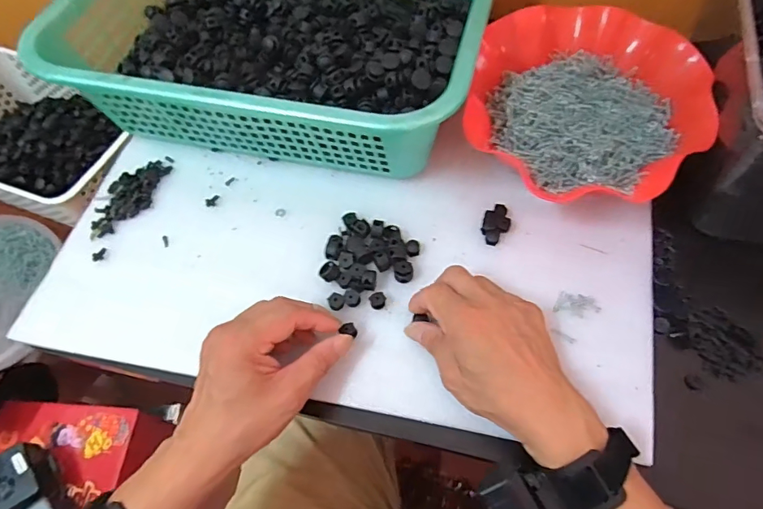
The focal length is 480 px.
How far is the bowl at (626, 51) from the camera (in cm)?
45.2
